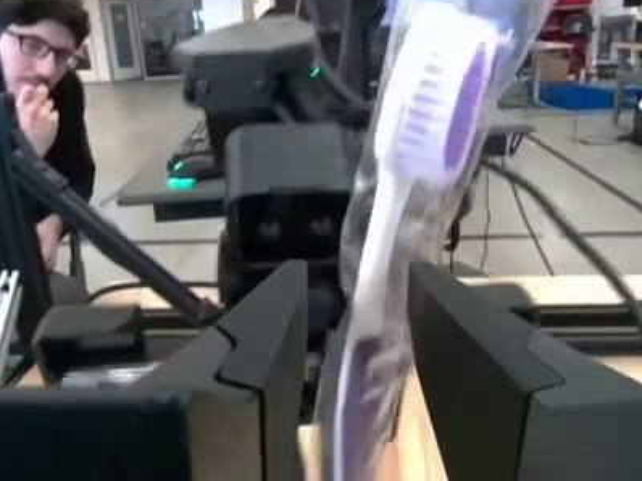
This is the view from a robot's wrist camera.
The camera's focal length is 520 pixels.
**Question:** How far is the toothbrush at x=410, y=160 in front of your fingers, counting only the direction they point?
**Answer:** ~0.007 metres

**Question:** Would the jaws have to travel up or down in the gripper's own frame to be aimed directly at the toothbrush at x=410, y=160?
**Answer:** up

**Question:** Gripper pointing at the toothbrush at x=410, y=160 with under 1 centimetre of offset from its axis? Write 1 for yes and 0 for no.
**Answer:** 0

